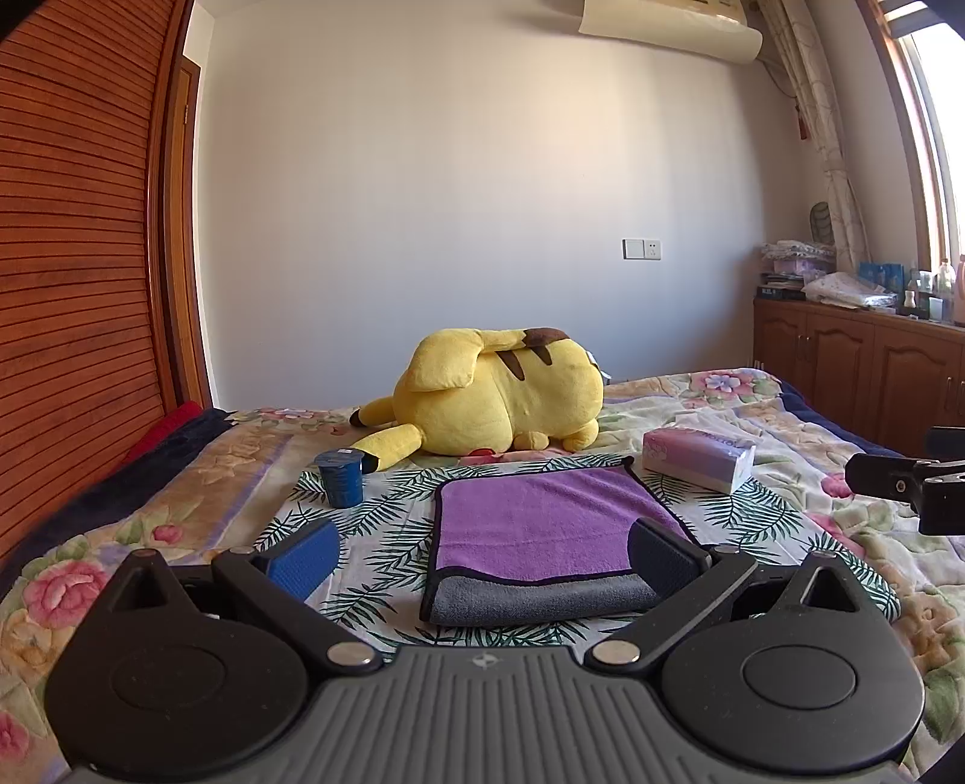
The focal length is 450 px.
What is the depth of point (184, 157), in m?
1.365
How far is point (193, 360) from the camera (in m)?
1.595
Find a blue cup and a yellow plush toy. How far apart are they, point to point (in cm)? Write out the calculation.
Blue cup: at (339, 467), depth: about 55.4 cm
Yellow plush toy: at (470, 390), depth: about 76.3 cm
Difference across the image: about 19.5 cm
Depth difference = 76.3 - 55.4 = 20.9 cm
Straight-line distance = sqrt(difference across the image^2 + depth difference^2) = sqrt(19.5^2 + 20.9^2) = 28.6 cm
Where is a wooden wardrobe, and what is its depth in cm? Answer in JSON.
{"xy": [105, 360], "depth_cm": 58.5}
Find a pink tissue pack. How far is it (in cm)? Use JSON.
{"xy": [711, 461], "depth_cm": 55.2}
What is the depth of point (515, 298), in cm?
176.1
